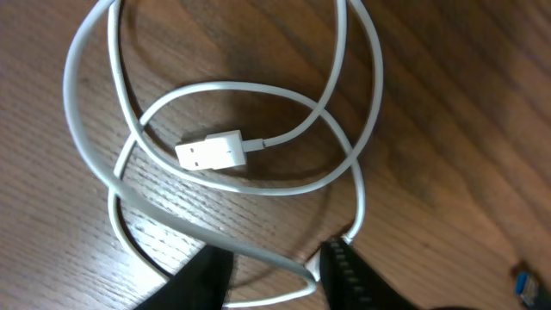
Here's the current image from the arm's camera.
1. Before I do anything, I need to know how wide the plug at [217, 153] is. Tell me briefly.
I'd put it at 0.013 m.
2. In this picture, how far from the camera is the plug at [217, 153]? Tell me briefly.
Looks like 0.112 m.
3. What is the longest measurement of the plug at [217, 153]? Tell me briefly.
Best guess, 0.026 m.
